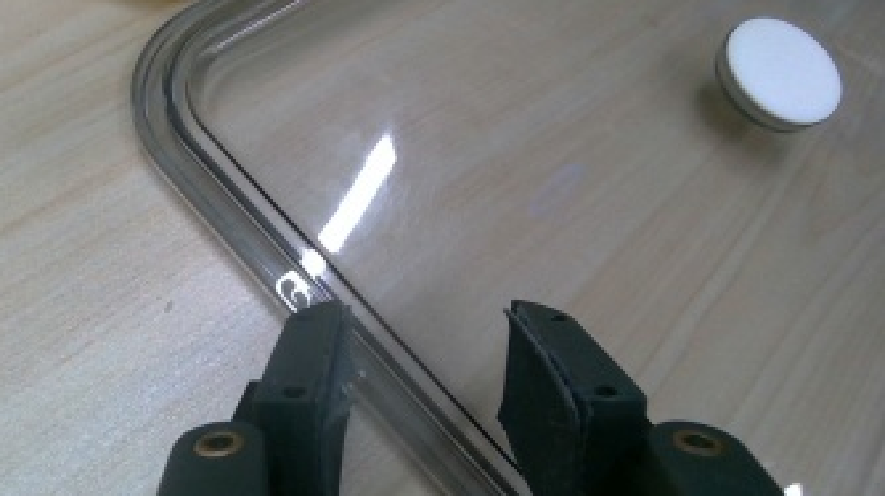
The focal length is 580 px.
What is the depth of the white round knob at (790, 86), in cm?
17.0
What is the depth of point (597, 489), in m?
0.07
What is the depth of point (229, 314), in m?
0.12
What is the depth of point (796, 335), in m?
0.15
